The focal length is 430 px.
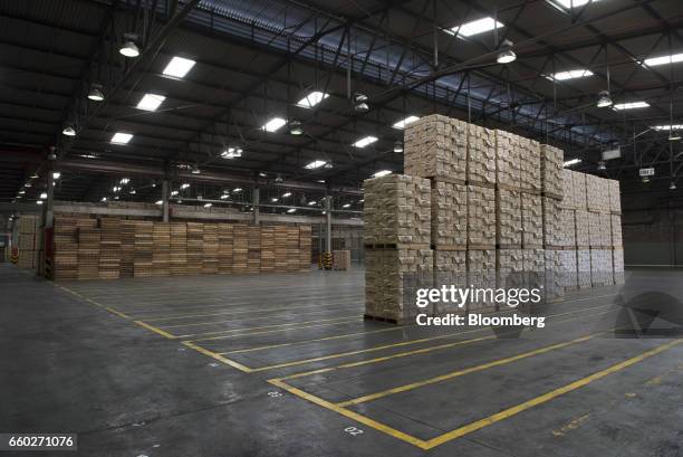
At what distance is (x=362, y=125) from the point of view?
862 inches

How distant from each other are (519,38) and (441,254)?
28.3ft

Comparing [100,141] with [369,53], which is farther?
[100,141]

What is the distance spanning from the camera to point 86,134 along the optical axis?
20781 millimetres

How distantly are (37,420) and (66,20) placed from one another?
1213cm

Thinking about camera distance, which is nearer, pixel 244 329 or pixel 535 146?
pixel 244 329

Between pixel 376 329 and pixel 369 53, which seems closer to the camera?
pixel 376 329

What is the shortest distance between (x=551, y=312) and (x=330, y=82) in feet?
37.4

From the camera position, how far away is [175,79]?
51.0 ft

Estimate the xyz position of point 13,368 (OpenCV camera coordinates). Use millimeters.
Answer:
(-3988, 1698, 5207)

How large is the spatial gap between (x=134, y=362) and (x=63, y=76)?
45.4 ft

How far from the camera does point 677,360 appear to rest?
219 inches

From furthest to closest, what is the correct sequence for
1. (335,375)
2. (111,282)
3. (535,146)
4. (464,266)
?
(111,282), (535,146), (464,266), (335,375)

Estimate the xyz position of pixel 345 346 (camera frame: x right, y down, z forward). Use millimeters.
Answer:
(59, 1775, 6418)

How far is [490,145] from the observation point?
992 cm

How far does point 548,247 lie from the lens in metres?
11.5

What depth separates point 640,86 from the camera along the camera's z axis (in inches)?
658

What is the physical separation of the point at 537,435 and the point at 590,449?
364 millimetres

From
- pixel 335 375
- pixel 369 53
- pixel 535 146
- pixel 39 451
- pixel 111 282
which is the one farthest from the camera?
pixel 111 282

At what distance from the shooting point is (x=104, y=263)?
2056 cm

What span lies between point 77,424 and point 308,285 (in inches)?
548

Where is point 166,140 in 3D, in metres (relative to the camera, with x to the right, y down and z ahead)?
(-9.19, -4.64, 22.52)

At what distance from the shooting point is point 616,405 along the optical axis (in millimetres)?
3973
